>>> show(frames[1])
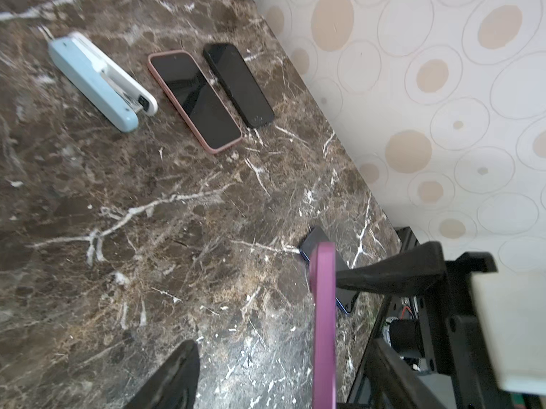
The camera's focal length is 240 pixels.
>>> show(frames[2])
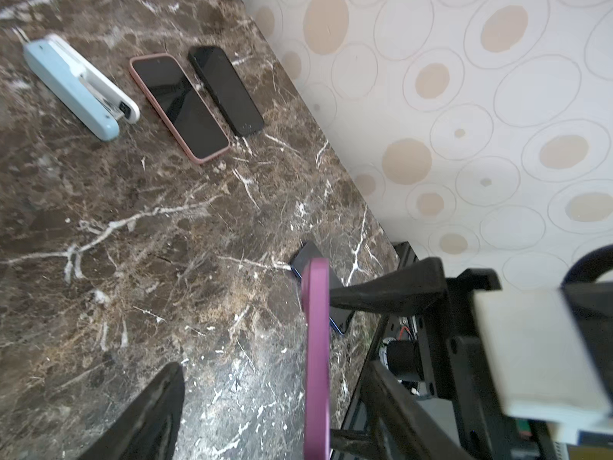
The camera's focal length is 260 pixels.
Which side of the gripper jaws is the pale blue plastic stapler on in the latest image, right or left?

Left

